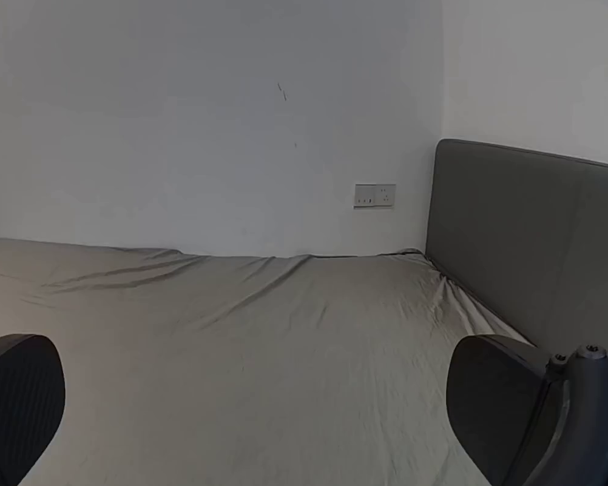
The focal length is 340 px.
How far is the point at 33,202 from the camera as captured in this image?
116.4 centimetres

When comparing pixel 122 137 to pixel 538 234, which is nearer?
pixel 538 234

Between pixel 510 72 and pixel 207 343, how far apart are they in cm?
119.0

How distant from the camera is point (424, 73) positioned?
1.223m

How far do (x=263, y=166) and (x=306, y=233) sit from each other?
1.057 ft

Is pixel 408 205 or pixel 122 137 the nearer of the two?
pixel 122 137

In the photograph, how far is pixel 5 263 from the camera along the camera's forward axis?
3.268 feet

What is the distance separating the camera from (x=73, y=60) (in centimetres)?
98.4

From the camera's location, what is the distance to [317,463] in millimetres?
548

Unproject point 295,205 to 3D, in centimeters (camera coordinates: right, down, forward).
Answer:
(-3.1, -14.4, 134.1)

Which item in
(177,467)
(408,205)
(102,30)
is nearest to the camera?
(177,467)

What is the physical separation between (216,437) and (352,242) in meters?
1.001

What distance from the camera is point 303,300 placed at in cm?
109.5

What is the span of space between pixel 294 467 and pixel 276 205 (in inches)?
38.00

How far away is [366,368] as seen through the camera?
0.804m

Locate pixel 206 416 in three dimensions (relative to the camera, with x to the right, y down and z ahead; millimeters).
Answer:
(-179, 353, 623)

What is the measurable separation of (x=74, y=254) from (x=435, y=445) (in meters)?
1.347

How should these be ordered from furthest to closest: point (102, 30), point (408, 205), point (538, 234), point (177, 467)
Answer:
point (408, 205) > point (102, 30) > point (538, 234) > point (177, 467)

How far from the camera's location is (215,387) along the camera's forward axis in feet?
2.309

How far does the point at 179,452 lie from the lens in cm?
52.7

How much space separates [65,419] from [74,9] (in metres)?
1.376

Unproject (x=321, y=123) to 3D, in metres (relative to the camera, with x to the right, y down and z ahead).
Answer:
(0.074, -0.441, 1.237)

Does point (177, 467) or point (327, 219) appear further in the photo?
point (327, 219)
